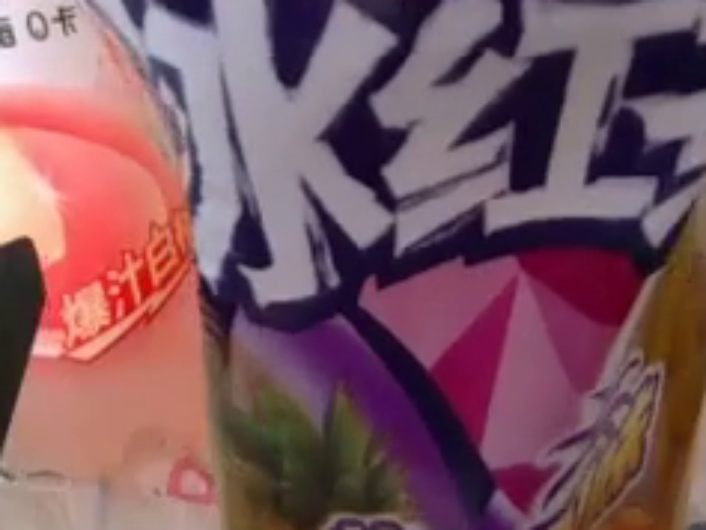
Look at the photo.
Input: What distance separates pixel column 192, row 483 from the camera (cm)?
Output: 19.1 centimetres.
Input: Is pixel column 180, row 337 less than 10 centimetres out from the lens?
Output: No.
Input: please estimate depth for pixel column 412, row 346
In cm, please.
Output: 7.0 centimetres.
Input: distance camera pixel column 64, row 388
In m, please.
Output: 0.173 metres.
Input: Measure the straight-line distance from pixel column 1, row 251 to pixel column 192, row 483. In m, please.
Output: 0.090 metres.
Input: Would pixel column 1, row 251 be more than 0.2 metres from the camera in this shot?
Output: No.
